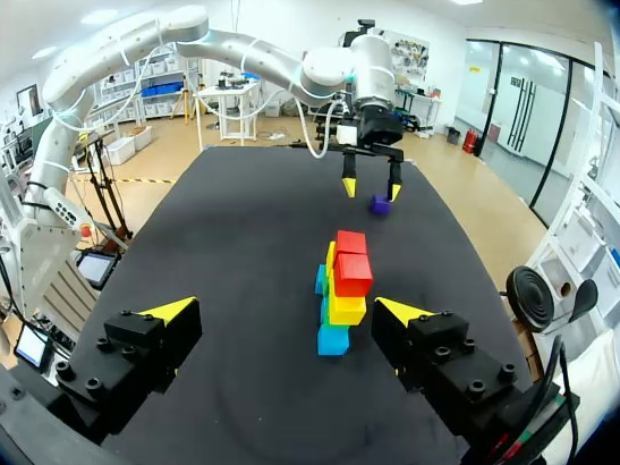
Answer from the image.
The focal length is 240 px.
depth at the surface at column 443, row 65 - 332 centimetres
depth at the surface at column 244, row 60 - 38 centimetres
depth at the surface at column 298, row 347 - 26 centimetres
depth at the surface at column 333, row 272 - 24 centimetres
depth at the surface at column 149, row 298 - 28 centimetres
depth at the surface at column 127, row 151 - 220 centimetres
